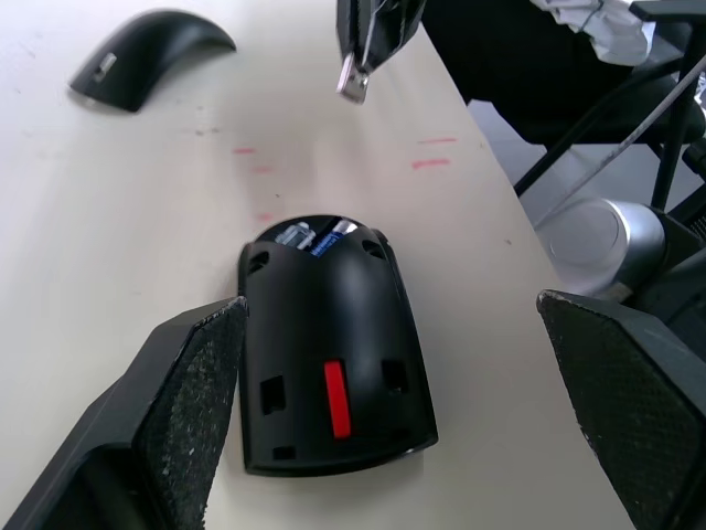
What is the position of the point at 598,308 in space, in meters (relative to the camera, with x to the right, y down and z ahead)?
(0.046, 0.008, 0.081)

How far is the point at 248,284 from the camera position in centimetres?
15.5

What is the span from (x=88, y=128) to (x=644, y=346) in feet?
0.92

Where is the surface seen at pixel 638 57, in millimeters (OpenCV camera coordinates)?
(582, -419, 874)

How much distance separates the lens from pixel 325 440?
4.80 inches

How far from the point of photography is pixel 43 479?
53 mm

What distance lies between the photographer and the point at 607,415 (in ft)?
0.25

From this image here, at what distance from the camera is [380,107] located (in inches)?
10.38

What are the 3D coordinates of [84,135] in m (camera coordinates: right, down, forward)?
(-0.151, -0.072, 0.241)

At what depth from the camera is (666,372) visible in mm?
64

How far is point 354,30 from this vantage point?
165mm

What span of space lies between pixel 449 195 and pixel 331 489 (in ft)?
0.47

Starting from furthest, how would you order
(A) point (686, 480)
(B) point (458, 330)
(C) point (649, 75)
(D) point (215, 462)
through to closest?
(C) point (649, 75), (B) point (458, 330), (D) point (215, 462), (A) point (686, 480)

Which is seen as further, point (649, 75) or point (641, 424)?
point (649, 75)

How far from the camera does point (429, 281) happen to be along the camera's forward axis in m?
0.18

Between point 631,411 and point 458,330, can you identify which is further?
point 458,330

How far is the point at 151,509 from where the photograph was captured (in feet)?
0.19

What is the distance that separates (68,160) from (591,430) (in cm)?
25.8

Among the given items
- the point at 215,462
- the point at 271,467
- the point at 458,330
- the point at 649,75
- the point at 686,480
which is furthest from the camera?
the point at 649,75

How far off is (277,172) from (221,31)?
5.65 inches

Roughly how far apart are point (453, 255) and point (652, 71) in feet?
3.43

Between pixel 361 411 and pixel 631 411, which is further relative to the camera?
pixel 361 411

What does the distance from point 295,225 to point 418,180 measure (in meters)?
0.08
